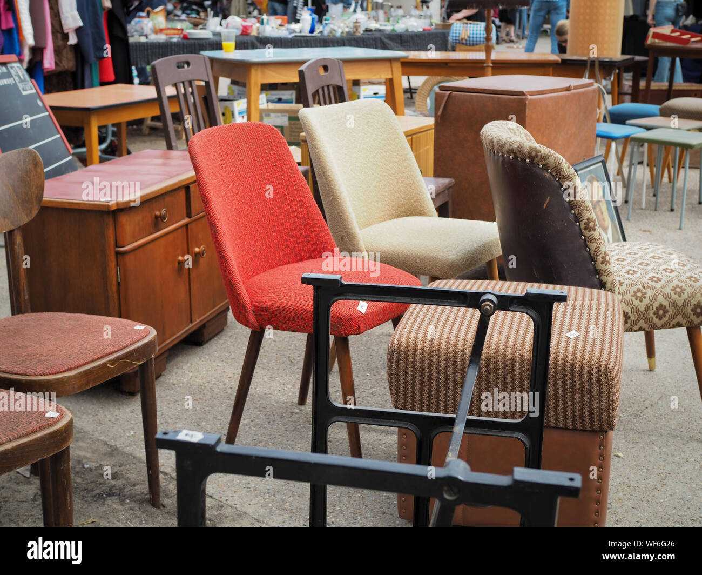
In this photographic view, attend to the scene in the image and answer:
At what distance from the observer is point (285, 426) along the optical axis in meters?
2.35

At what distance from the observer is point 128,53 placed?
20.9 feet

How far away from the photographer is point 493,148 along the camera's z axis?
203 centimetres

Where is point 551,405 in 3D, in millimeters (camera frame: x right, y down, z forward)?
(425, 251, 1633)

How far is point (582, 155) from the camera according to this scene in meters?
3.53

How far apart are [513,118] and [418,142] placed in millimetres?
1081

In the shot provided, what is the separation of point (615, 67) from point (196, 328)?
4.51 meters

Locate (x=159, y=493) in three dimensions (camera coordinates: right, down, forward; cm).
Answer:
(-48, 51, 192)

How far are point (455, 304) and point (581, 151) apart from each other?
2571 millimetres

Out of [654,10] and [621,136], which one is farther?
[654,10]

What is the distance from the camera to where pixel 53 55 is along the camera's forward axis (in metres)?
5.54

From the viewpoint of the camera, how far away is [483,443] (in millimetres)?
1740

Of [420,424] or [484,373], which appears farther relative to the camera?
[484,373]

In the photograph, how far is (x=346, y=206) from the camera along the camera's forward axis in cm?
243

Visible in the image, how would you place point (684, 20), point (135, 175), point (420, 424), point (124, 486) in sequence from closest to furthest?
point (420, 424) < point (124, 486) < point (135, 175) < point (684, 20)

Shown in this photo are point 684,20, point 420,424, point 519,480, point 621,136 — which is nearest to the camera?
point 519,480

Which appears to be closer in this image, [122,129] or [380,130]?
[380,130]

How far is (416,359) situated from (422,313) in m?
0.16

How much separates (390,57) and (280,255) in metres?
2.82

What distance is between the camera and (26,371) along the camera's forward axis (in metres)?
1.64

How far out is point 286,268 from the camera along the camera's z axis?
2.23 meters

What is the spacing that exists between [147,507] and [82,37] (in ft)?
15.7

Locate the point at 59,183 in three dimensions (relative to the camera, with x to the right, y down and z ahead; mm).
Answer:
(-956, -341, 2520)
